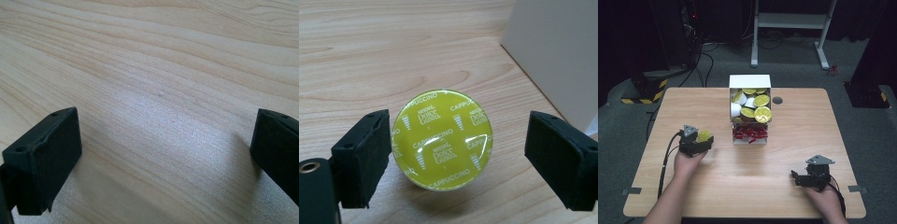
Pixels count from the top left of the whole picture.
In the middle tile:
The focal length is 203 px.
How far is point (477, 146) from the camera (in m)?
0.102
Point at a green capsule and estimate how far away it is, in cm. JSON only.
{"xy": [441, 139], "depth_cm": 10.2}
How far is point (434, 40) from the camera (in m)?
0.214
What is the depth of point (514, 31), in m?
0.198
